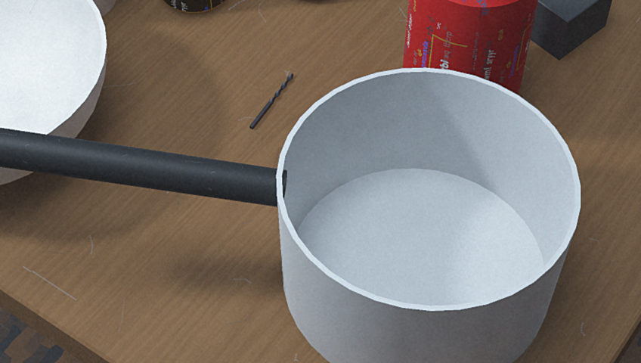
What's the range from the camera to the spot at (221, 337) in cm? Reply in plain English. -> That's 76.5 centimetres.
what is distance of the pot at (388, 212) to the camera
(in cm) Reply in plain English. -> Estimated at 81.7 centimetres.
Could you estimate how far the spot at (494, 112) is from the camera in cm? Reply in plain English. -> Depth: 77.6 centimetres.
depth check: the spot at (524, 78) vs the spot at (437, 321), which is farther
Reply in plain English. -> The more distant is the spot at (524, 78).
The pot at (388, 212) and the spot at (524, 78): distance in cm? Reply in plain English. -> The distance is about 15.5 centimetres.
